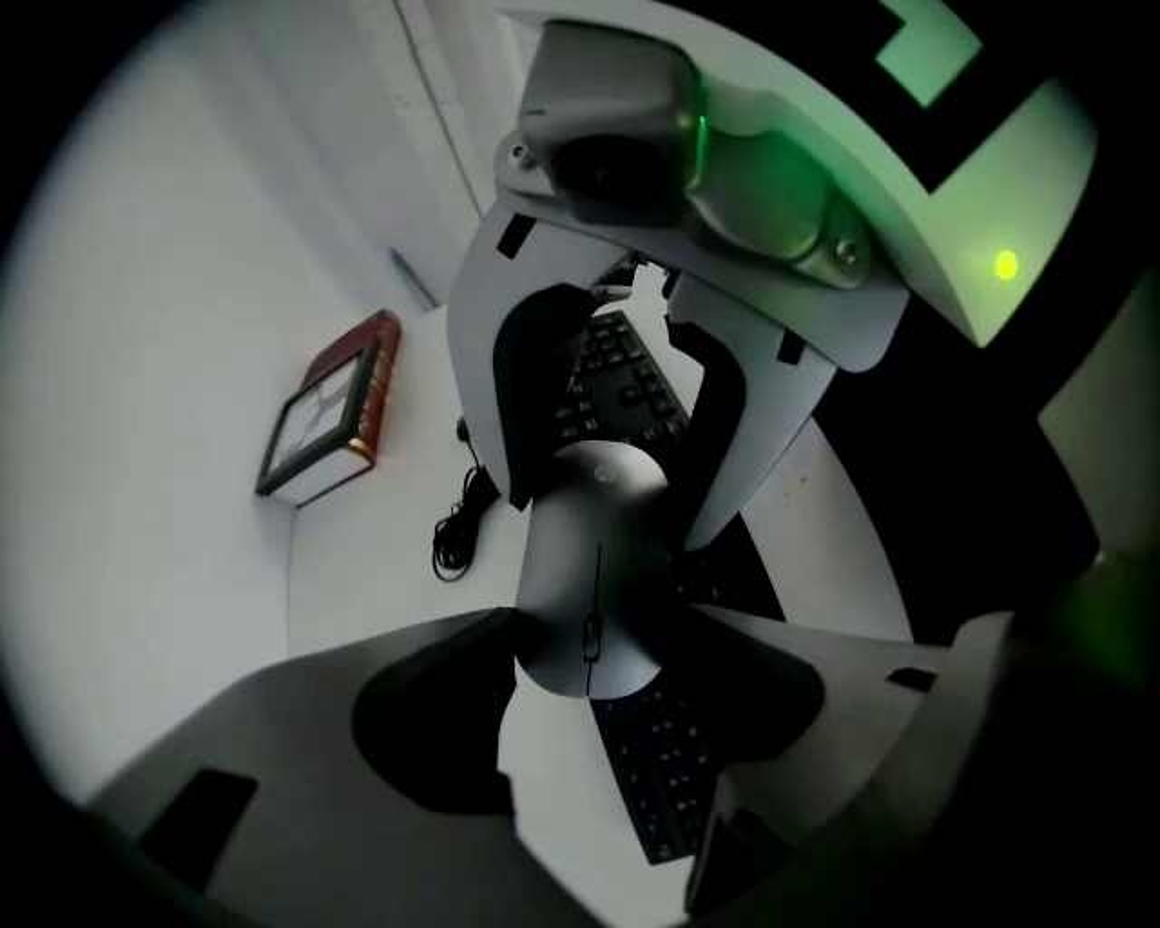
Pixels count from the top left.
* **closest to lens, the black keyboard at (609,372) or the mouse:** the mouse
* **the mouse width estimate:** 45 mm
